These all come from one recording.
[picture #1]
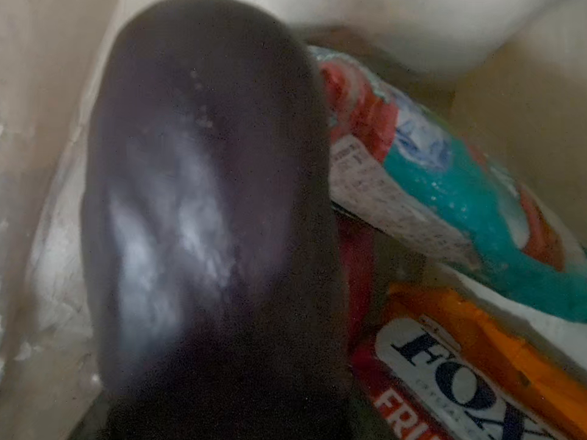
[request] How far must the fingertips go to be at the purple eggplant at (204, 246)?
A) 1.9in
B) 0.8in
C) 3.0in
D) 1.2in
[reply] A
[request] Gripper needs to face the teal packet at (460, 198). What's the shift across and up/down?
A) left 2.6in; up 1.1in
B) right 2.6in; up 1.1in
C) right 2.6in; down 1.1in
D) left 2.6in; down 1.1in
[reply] B
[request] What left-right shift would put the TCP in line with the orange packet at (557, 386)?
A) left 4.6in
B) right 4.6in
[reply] B
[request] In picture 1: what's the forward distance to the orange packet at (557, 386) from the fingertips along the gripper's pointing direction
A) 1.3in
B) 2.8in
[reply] A
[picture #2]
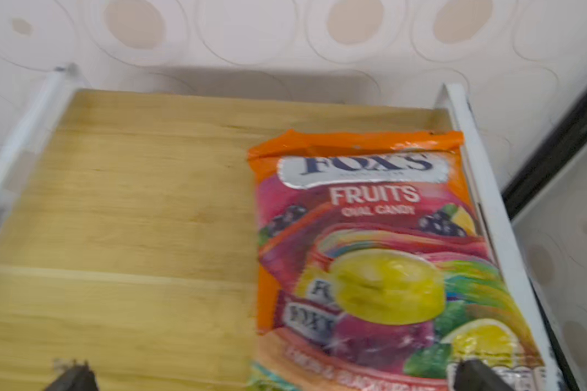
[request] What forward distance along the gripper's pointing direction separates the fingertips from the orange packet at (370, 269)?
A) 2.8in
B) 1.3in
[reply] A
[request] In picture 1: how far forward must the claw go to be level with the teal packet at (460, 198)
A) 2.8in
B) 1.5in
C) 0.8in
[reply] B
